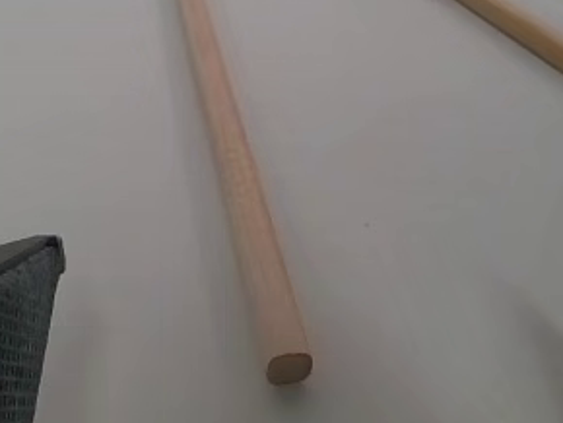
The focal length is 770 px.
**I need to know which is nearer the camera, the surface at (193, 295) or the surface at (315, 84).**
surface at (193, 295)

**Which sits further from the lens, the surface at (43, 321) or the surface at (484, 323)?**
surface at (484, 323)

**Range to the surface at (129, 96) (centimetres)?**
17.8

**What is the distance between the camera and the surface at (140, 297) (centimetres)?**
12.9

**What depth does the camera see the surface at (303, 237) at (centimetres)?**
14.3

